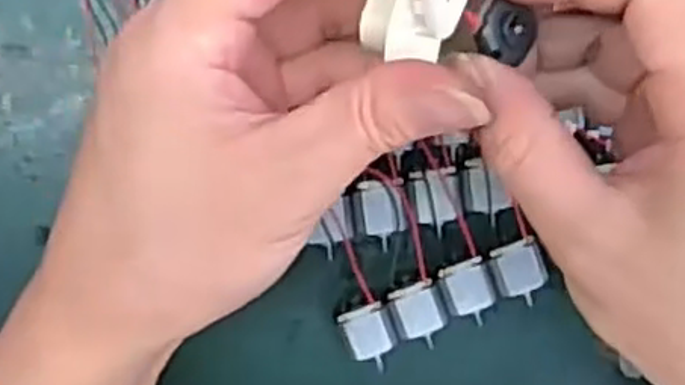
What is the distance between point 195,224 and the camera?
24.2 centimetres

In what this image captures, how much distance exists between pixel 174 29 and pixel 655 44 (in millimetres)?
114

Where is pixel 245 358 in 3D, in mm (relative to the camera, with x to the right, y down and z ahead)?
(-35, 62, 367)

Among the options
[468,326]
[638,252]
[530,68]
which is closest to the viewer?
[638,252]

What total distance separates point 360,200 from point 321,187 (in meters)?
0.099

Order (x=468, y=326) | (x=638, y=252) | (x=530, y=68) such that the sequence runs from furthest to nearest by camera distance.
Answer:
1. (x=468, y=326)
2. (x=530, y=68)
3. (x=638, y=252)

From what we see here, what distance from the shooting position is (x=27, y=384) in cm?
26.7

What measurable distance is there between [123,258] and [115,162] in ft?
0.077

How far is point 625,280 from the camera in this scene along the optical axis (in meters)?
0.236

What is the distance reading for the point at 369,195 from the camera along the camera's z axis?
0.346 metres

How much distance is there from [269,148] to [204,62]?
0.025 m

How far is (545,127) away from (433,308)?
123mm

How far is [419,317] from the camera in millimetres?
351

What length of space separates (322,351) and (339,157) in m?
0.137

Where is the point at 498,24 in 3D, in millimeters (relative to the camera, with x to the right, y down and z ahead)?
(40, -43, 250)

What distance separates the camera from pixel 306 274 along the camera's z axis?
364 millimetres

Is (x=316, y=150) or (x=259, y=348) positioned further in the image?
(x=259, y=348)

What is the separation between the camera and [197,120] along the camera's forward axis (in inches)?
9.54

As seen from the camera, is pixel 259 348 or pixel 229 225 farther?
pixel 259 348

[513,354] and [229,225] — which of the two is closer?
[229,225]

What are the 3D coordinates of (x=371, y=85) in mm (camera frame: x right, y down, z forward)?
(7, -27, 246)

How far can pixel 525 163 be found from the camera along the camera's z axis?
0.244 metres

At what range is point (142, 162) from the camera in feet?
0.793
